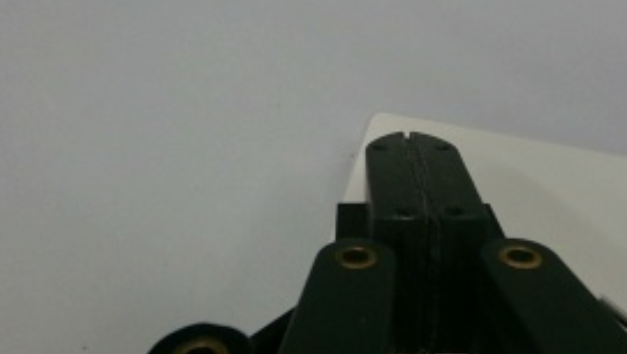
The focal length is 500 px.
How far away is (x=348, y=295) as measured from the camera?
6.4 cm

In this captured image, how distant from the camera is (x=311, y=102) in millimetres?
174

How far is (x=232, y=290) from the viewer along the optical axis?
0.144 m

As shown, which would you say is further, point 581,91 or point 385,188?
point 581,91

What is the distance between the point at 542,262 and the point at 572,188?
0.059m

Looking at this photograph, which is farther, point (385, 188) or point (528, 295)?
point (385, 188)

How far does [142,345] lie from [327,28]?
12.5 cm

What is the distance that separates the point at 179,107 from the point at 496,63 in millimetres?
114

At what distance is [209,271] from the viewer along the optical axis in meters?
0.148

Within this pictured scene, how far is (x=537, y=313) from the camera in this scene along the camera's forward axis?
57mm

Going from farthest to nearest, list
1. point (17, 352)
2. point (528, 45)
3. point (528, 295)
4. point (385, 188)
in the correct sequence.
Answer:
point (528, 45) > point (17, 352) > point (385, 188) > point (528, 295)

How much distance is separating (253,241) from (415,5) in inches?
4.41

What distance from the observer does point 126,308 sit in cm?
14.6

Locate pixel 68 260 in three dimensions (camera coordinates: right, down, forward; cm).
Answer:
(-7.1, 2.4, 15.7)

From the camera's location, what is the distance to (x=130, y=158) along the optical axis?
173 millimetres

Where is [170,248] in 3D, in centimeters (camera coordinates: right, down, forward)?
(-4.1, 2.1, 15.3)

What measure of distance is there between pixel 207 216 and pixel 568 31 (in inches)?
5.63

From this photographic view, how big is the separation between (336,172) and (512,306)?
4.02 inches

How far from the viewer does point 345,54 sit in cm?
18.4

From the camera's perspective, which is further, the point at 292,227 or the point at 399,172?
the point at 292,227

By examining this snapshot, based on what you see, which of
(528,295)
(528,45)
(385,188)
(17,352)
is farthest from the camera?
(528,45)

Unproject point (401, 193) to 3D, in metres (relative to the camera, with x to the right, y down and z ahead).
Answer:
(0.015, 0.003, 0.084)

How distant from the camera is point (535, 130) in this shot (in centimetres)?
15.5
